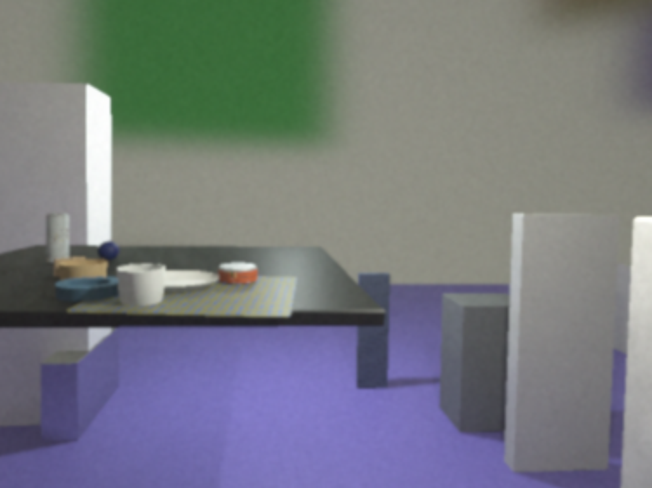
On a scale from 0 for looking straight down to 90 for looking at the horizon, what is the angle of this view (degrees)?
about 84°
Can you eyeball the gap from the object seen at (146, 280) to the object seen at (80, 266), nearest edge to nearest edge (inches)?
about 7.7 inches
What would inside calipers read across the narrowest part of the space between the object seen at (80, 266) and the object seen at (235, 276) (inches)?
about 10.0 inches
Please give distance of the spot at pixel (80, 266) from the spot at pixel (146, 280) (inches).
about 11.0 inches
